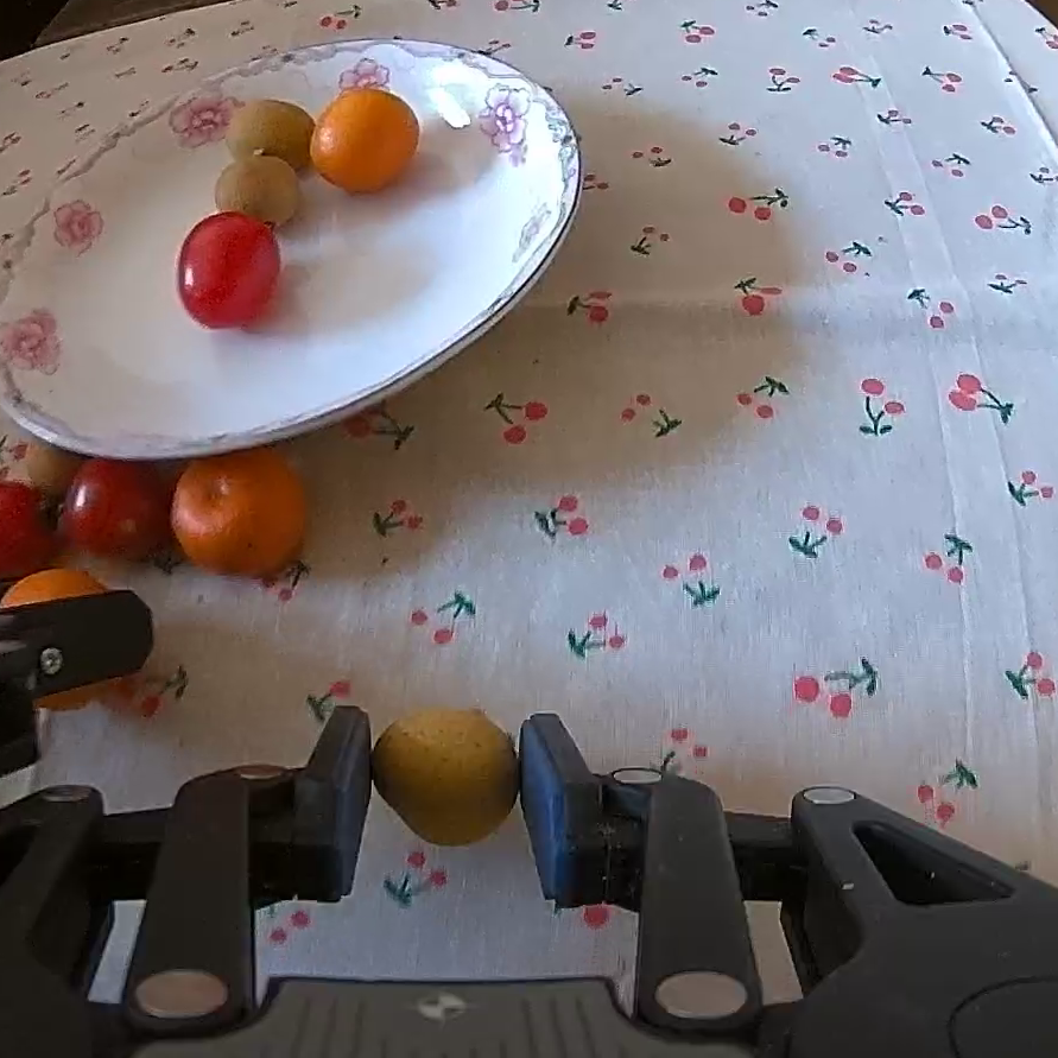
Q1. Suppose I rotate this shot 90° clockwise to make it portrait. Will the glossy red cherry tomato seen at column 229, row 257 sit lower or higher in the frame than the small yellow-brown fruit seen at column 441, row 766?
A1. Higher

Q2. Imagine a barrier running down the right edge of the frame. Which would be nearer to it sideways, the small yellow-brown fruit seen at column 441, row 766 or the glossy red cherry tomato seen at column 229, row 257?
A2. The small yellow-brown fruit

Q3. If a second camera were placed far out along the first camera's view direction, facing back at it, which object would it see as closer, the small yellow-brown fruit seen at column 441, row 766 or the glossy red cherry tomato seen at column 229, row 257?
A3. The glossy red cherry tomato

